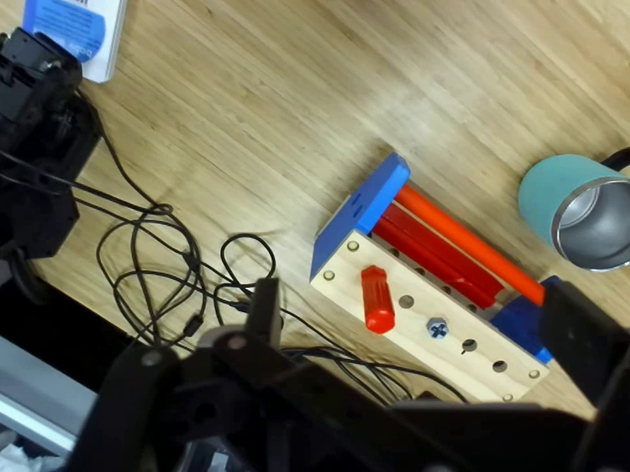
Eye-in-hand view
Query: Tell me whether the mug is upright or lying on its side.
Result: The mug is lying on its side.
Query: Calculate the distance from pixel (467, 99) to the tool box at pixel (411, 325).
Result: ~24 cm
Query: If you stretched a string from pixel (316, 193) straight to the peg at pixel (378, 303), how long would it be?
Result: ~20 cm
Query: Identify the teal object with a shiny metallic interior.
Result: It is a mug.
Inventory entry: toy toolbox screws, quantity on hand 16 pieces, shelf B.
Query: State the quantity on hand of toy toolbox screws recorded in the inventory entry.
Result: The recorded quantity on hand is 16 pieces.
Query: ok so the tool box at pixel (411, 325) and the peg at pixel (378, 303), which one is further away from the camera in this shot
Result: the tool box
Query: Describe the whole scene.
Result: A toy toolbox made of pale wood with blue ends and an orange-red bar sits on a light wood-grain surface, with a teal mug to its right. Tangled black cables lie to the left, near some dark equipment. Dark gripper parts show along the bottom and right of the view.
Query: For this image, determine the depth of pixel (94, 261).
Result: ~59 cm
